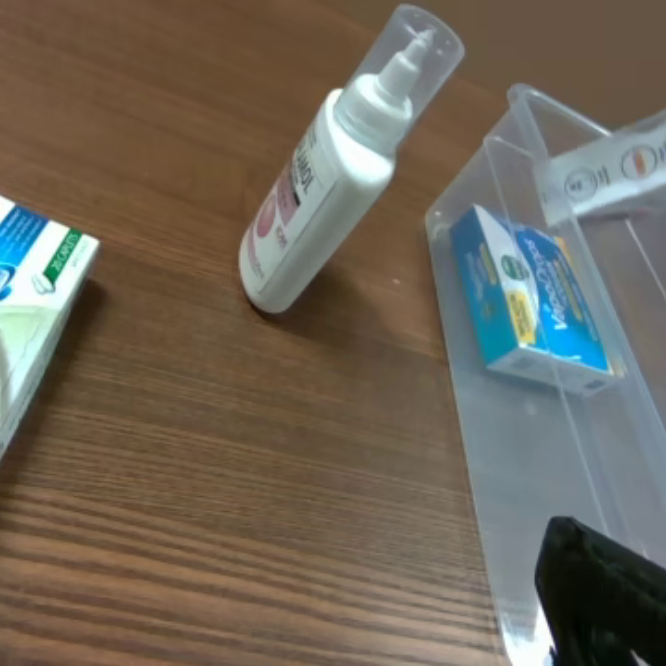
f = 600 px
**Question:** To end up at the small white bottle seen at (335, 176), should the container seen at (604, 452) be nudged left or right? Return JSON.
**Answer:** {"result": "left"}

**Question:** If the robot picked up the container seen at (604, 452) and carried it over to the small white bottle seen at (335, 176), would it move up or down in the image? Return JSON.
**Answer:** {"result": "up"}

